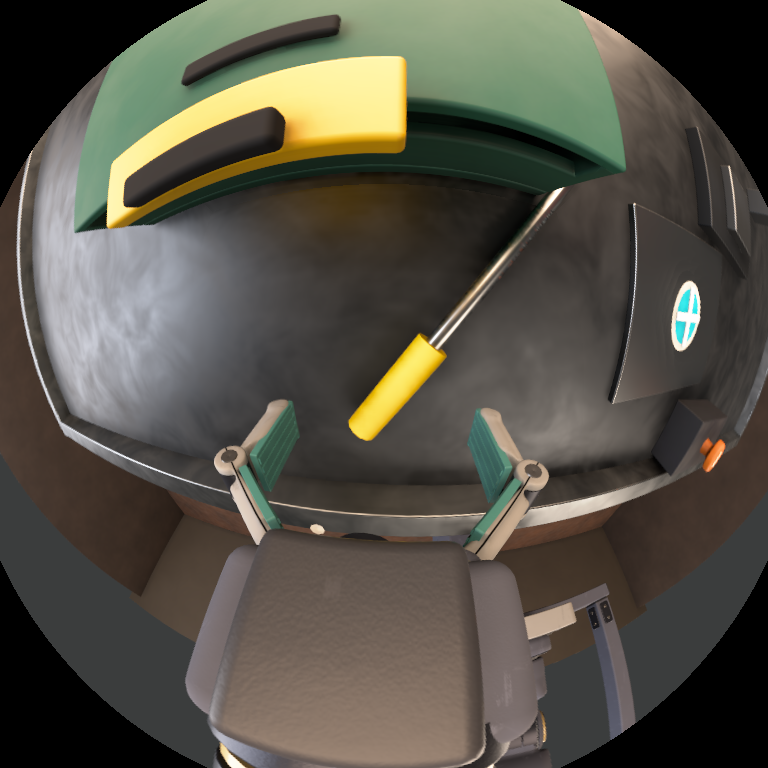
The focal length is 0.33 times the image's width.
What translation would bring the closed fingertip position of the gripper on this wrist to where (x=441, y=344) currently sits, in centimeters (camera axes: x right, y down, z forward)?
(3.1, -4.2, -0.3)

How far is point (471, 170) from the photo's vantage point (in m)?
0.086

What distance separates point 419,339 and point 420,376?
0.020 metres

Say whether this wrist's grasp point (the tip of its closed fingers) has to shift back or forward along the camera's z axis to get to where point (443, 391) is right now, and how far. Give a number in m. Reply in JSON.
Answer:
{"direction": "forward", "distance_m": 0.026}

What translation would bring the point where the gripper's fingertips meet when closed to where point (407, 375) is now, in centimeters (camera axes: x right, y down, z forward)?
(1.3, -2.5, 0.0)

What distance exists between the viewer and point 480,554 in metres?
0.064

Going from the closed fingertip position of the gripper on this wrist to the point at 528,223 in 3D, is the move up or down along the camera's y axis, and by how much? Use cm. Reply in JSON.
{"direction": "up", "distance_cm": 10.5}

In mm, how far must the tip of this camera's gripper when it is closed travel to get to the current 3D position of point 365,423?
18

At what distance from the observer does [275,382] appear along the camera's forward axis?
16.3 cm

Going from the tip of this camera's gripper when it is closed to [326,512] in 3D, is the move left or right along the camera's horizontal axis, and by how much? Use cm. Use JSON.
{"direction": "left", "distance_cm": 4.5}

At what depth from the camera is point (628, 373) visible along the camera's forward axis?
137 mm

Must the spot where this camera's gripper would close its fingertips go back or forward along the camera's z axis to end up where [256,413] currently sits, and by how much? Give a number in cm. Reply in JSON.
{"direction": "forward", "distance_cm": 4.2}

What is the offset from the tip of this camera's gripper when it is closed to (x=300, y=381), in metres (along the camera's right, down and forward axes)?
(-0.055, -0.023, 0.027)

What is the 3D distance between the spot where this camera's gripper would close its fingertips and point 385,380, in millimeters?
24

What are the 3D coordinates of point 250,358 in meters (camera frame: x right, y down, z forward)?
(-0.090, -0.017, 0.156)

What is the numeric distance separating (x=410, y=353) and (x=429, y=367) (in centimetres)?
1.2

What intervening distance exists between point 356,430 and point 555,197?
0.595 ft

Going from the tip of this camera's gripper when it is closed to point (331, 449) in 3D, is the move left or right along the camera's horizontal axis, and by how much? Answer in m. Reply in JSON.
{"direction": "left", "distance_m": 0.040}

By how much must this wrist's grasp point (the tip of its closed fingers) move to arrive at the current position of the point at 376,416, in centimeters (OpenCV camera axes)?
(-0.4, -0.2, 1.2)

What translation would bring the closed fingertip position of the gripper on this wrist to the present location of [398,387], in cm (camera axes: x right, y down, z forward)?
(0.8, -1.9, 0.3)
